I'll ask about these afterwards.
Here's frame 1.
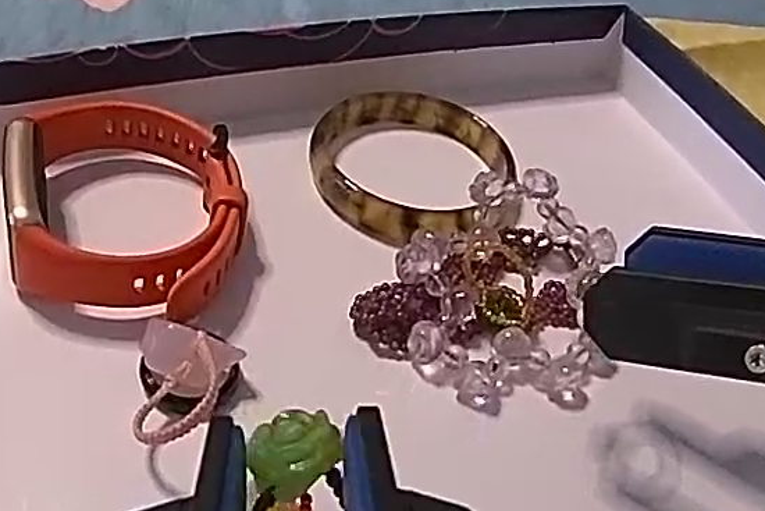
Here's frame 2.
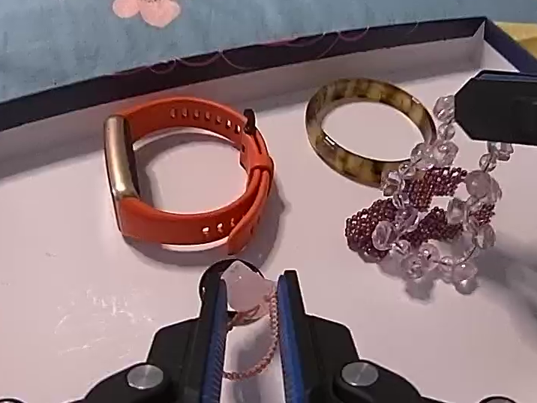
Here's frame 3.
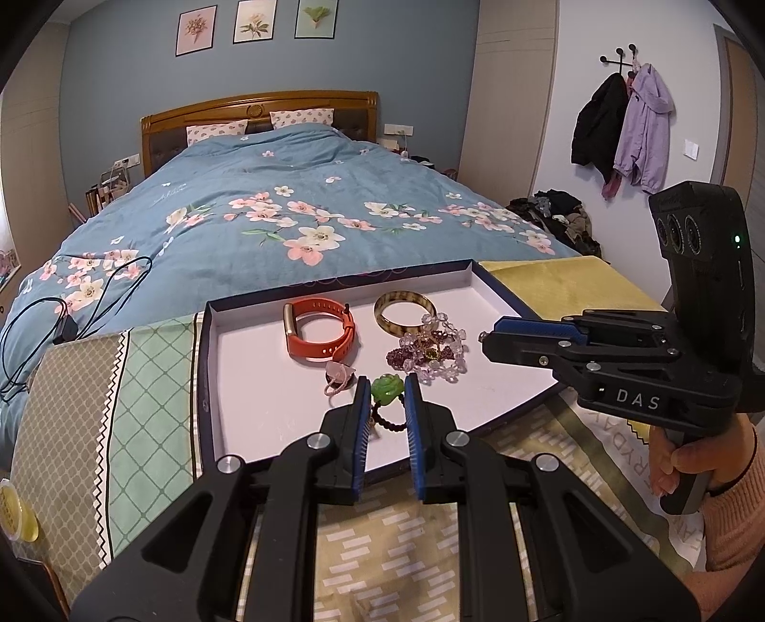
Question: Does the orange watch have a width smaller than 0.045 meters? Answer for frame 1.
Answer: No

